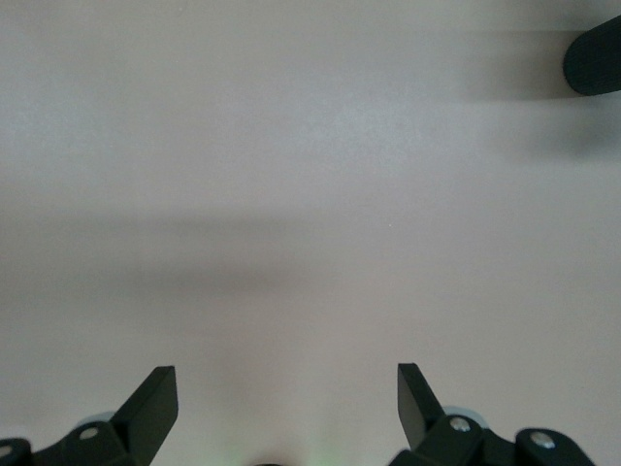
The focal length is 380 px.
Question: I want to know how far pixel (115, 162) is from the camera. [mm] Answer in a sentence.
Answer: From the lens, pixel (115, 162) is about 593 mm away.

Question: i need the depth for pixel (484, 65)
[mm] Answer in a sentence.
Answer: Along the camera's viewing axis, pixel (484, 65) is 572 mm out.

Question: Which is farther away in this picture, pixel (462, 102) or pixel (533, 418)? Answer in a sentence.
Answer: Between pixel (462, 102) and pixel (533, 418), the object deeper in the scene is pixel (533, 418).

